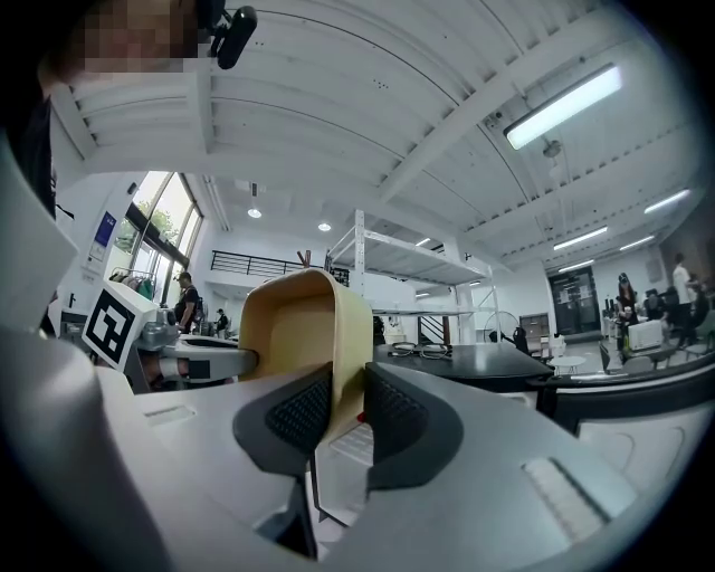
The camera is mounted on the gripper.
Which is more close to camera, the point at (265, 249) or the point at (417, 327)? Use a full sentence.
Of the point at (417, 327) and the point at (265, 249), the one nearer the lens is the point at (417, 327).
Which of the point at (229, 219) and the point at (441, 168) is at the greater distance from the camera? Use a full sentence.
Comparing the point at (441, 168) and the point at (229, 219), the more distant object is the point at (229, 219).
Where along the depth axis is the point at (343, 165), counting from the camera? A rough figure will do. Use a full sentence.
Along the camera's viewing axis, the point at (343, 165) is 1.6 meters out.
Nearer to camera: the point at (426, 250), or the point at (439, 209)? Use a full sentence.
Of the point at (426, 250) and the point at (439, 209), the shallower in depth is the point at (426, 250).
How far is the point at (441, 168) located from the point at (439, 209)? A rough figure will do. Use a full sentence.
The distance from the point at (441, 168) to the point at (439, 209) is 0.8 meters.
